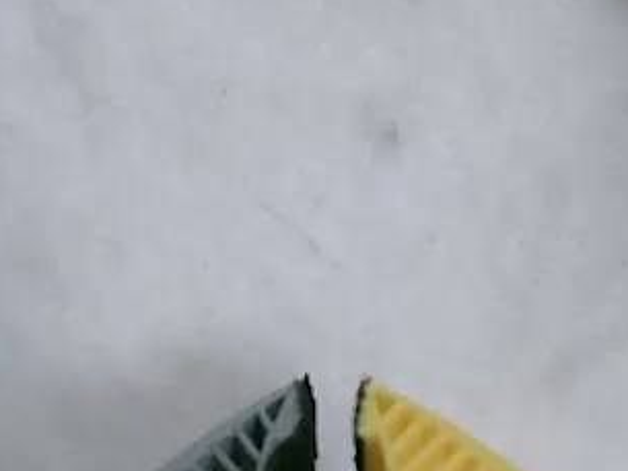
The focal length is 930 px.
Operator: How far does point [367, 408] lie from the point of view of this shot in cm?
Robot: about 12.3 cm
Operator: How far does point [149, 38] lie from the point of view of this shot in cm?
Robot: about 18.1 cm
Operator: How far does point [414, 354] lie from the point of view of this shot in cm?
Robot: about 15.8 cm
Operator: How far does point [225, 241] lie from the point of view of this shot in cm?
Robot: about 16.9 cm
